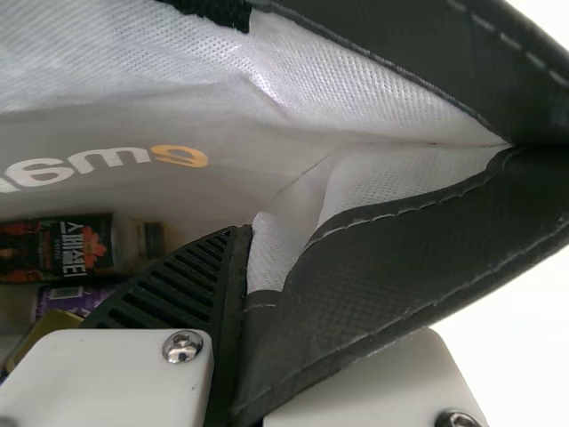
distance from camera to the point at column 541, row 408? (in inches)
14.6
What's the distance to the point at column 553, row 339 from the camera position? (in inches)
14.3
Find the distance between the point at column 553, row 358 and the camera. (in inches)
14.3
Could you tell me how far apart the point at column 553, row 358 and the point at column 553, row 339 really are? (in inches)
0.8
